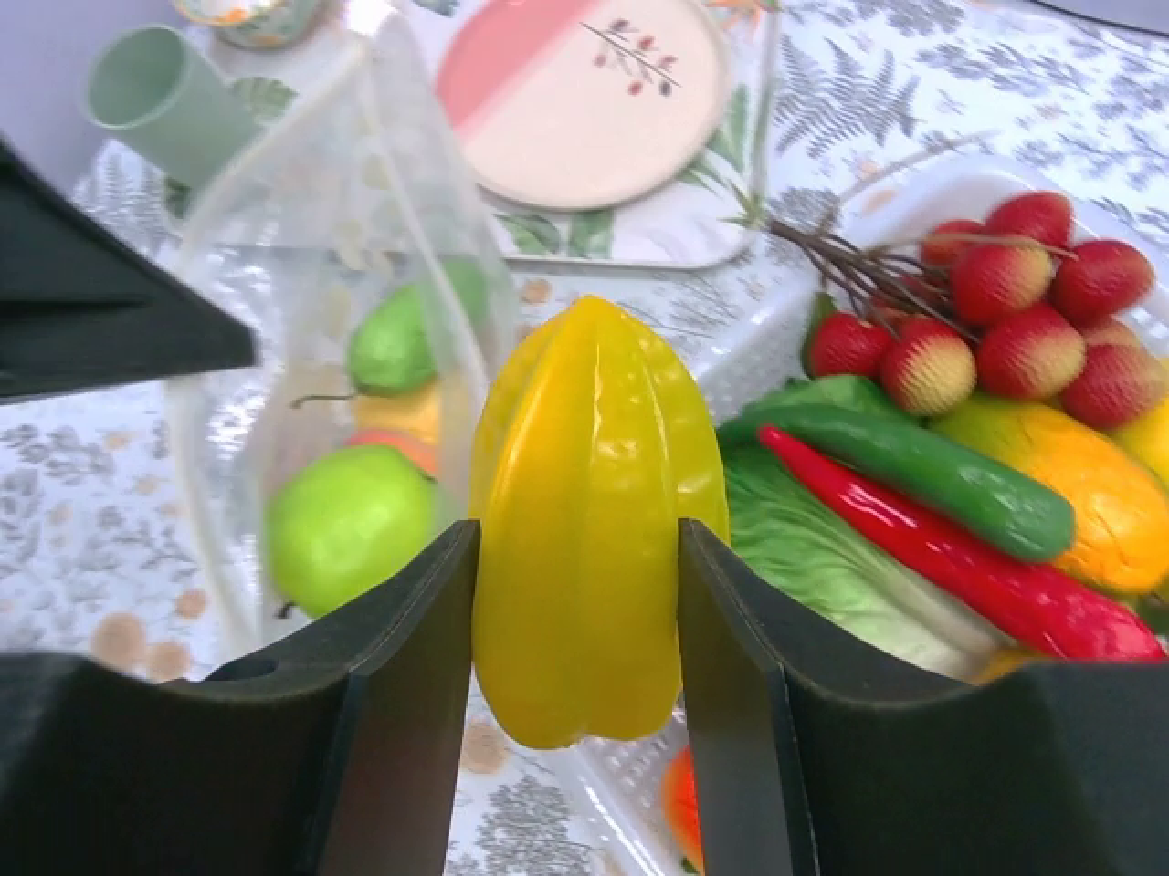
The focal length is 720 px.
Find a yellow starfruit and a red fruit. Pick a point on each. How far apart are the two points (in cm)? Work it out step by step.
Yellow starfruit: pixel (594, 455), depth ≈ 13.2 cm
Red fruit: pixel (1109, 274), depth ≈ 30.1 cm
Gap across the image ≈ 23.3 cm
Depth gap = 30.1 - 13.2 = 16.9 cm
Total distance = √(gap across the image² + depth gap²) = √(23.3² + 16.9²) = 28.8 cm
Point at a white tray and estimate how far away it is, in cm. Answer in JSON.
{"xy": [610, 780], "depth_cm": 30.4}
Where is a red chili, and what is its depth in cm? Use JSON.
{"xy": [1042, 606], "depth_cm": 26.5}
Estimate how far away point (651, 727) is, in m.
0.153
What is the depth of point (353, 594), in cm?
27.2
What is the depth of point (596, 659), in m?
0.140
